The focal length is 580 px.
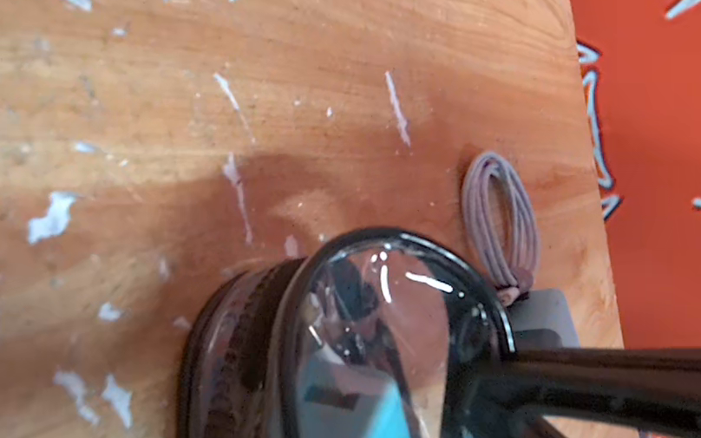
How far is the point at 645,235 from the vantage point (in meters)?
0.62

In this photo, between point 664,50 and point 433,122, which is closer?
point 433,122

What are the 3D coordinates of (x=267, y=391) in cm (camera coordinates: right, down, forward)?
(-1.6, 3.1, 10.7)

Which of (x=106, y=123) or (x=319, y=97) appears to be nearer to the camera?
(x=106, y=123)

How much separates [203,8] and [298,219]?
0.189 ft

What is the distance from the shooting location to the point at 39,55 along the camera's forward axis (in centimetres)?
10.6

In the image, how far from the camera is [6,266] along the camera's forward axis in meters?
0.09

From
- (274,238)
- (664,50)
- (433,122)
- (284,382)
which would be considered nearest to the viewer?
(284,382)

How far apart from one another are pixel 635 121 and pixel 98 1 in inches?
23.38

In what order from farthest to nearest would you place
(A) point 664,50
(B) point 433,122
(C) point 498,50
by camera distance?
(A) point 664,50 > (C) point 498,50 > (B) point 433,122

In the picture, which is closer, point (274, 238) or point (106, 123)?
point (106, 123)

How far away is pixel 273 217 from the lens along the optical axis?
6.23 inches

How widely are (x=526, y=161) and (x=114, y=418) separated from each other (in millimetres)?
317

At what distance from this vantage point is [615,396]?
0.14m

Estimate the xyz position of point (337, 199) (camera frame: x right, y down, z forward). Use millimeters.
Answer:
(-6, -5, 188)

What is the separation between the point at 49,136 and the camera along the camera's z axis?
4.10 inches

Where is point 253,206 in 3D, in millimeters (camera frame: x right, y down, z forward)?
(-26, -3, 152)

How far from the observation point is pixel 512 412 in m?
0.15

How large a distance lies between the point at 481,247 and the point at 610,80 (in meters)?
0.42

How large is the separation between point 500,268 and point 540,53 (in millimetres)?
219

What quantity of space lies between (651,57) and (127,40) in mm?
592

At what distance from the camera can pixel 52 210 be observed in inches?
4.01

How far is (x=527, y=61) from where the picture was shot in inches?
16.10
